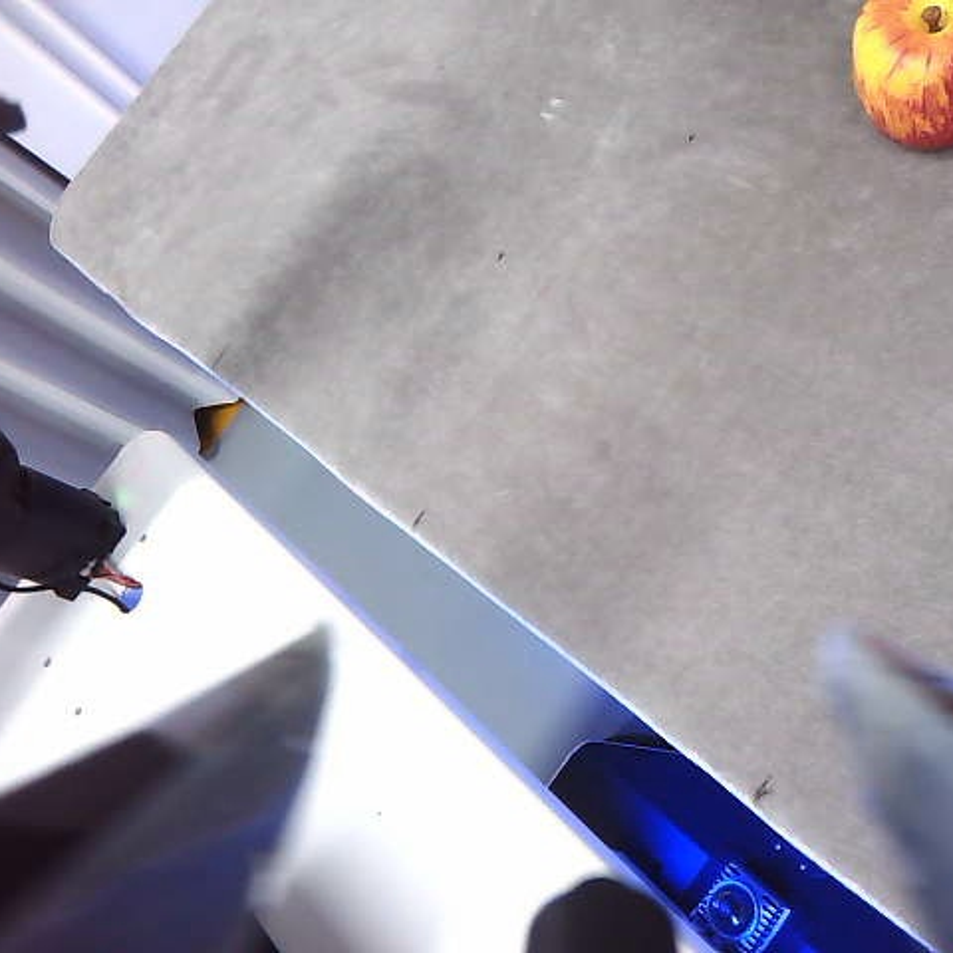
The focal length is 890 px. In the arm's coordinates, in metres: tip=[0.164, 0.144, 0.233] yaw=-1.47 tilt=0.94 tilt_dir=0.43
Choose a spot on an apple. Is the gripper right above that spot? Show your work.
Apple: pixel (940, 64)
Where the gripper would land: (837, 831)
Gap right in the image ≈ 0.087 m
Gap up in the image ≈ 0.271 m
Image right, in the arm's axes = (cos(yaw), sin(yaw)) = (cos(-1.47), sin(-1.47)) = (0.101, -0.995)
Image up, in the arm's axes = (-sin(yaw), cos(yaw)) = (0.995, 0.101)
Move = gap right × image right + gap up × image up = 0.087 × (0.101, -0.995) + 0.271 × (0.995, 0.101) = (0.278, -0.059) m
Target = tip + move = (0.164, 0.144) + (0.278, -0.059) = (0.442, 0.085) m
Distance to move = √(0.278² + (-0.059)²) = 0.284 m
Lined up (within 0.02 m)? 0.284 ≥ 0.02, so no
